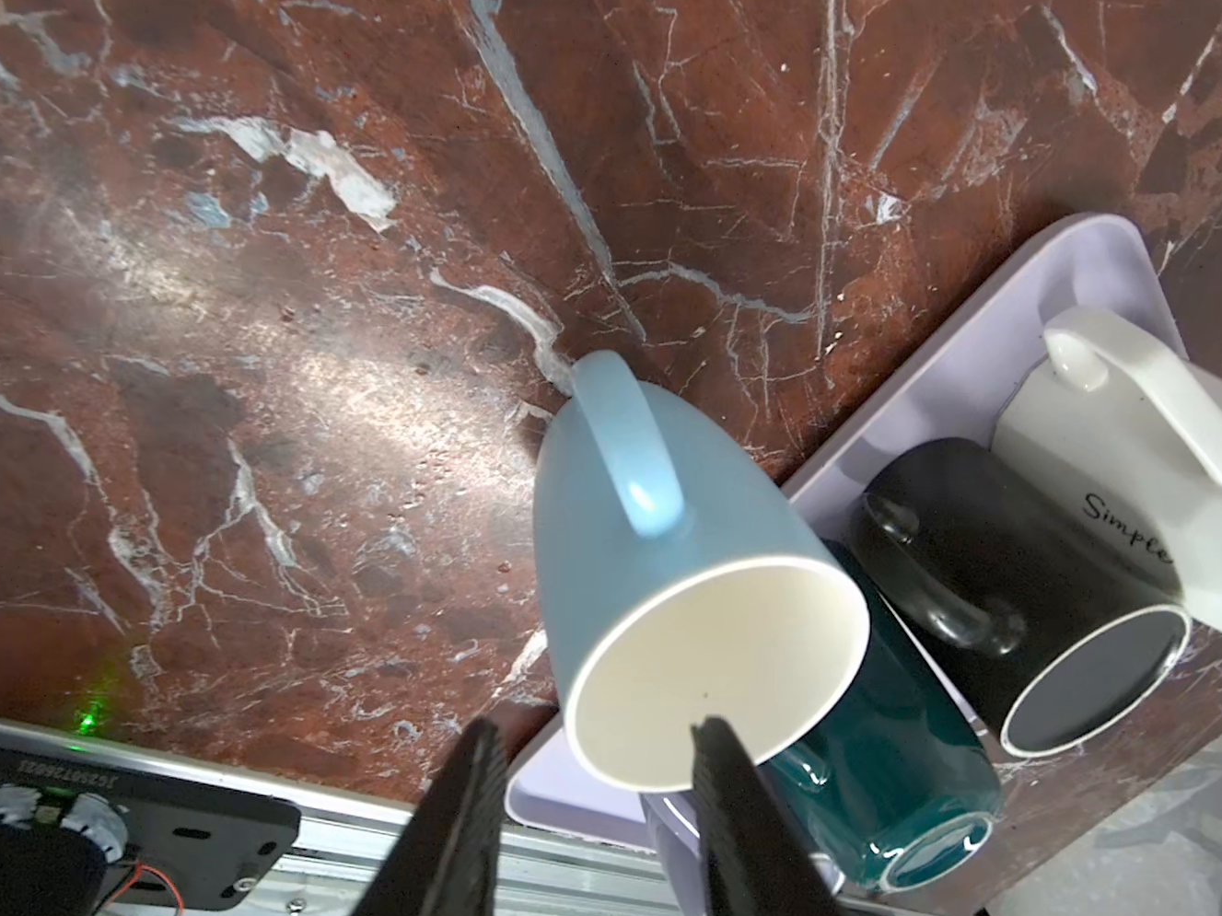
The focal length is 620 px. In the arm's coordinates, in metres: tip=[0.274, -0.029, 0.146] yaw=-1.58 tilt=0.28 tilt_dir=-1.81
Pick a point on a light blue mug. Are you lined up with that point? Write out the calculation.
Light blue mug: pixel (690, 539)
Going straight down, the gripper lands at: (480, 348)
Offset right in the picture ≈ 0.034 m
Offset up in the picture ≈ -0.005 m
Picture right, in the arm's axes = (cos(yaw), sin(yaw)) = (cos(-1.58), sin(-1.58)) = (-0.009, -1.000)
Picture up, in the arm's axes = (-sin(yaw), cos(yaw)) = (1.000, -0.009)
Move = offset right × picture right + offset up × picture up = 0.034 × (-0.009, -1.000) + (-0.005) × (1.000, -0.009) = (-0.005, -0.034) m
Target = tip + move = (0.274, -0.029) + (-0.005, -0.034) = (0.269, -0.063) m
Distance to move = √((-0.005)² + (-0.034)²) = 0.034 m
Lined up (within 0.02 m)? 0.034 ≥ 0.02, so no
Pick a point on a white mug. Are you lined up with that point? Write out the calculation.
White mug: pixel (1205, 486)
Going straight down, the gripper lands at: (480, 348)
Offset right in the picture ≈ 0.241 m
Offset up in the picture ≈ -0.044 m
Picture right, in the arm's axes = (cos(yaw), sin(yaw)) = (cos(-1.58), sin(-1.58)) = (-0.009, -1.000)
Picture up, in the arm's axes = (-sin(yaw), cos(yaw)) = (1.000, -0.009)
Move = offset right × picture right + offset up × picture up = 0.241 × (-0.009, -1.000) + (-0.044) × (1.000, -0.009) = (-0.046, -0.241) m
Target = tip + move = (0.274, -0.029) + (-0.046, -0.241) = (0.228, -0.270) m
Distance to move = √((-0.046)² + (-0.241)²) = 0.245 m
Lined up (within 0.02 m)? 0.245 ≥ 0.02, so no
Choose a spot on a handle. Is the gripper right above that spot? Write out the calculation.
Handle: pixel (1095, 341)
Going straight down, the gripper lands at: (480, 348)
Offset right in the picture ≈ 0.223 m
Offset up in the picture ≈ -0.007 m
Picture right, in the arm's axes = (cos(yaw), sin(yaw)) = (cos(-1.58), sin(-1.58)) = (-0.009, -1.000)
Picture up, in the arm's axes = (-sin(yaw), cos(yaw)) = (1.000, -0.009)
Move = offset right × picture right + offset up × picture up = 0.223 × (-0.009, -1.000) + (-0.007) × (1.000, -0.009) = (-0.009, -0.223) m
Target = tip + move = (0.274, -0.029) + (-0.009, -0.223) = (0.265, -0.252) m
Distance to move = √((-0.009)² + (-0.223)²) = 0.223 m
Lined up (within 0.02 m)? 0.223 ≥ 0.02, so no
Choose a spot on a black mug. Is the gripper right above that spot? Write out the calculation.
Black mug: pixel (1053, 628)
Going straight down, the gripper lands at: (480, 348)
Offset right in the picture ≈ 0.178 m
Offset up in the picture ≈ -0.080 m
Picture right, in the arm's axes = (cos(yaw), sin(yaw)) = (cos(-1.58), sin(-1.58)) = (-0.009, -1.000)
Picture up, in the arm's axes = (-sin(yaw), cos(yaw)) = (1.000, -0.009)
Move = offset right × picture right + offset up × picture up = 0.178 × (-0.009, -1.000) + (-0.080) × (1.000, -0.009) = (-0.082, -0.177) m
Target = tip + move = (0.274, -0.029) + (-0.082, -0.177) = (0.192, -0.206) m
Distance to move = √((-0.082)² + (-0.177)²) = 0.195 m
Lined up (within 0.02 m)? 0.195 ≥ 0.02, so no
